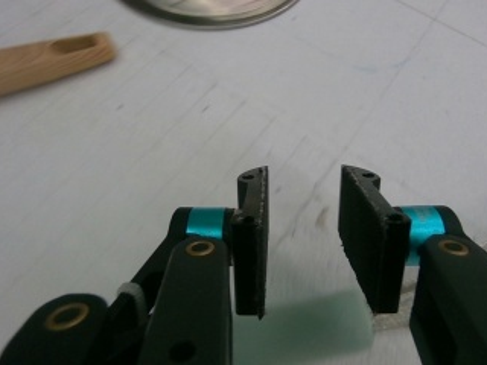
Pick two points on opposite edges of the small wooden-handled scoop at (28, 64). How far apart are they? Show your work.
Real size: about 1.9 cm
Edges: (24, 46), (33, 86)
Apparent size = sqrt((33 - 24)^2 + (86 - 46)^2) = 41 px
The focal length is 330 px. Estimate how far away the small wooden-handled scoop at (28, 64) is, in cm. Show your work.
Depth = focal length * real size / apparent size = 330 * 1.9 / 41 = 15.3 cm
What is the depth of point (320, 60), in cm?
19.0
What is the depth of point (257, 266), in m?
0.073
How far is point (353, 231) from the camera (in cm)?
8.9
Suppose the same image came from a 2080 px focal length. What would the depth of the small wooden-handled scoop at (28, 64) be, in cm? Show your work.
Depth = focal length * real size / apparent size = 2080 * 1.9 / 41 = 96.4 cm
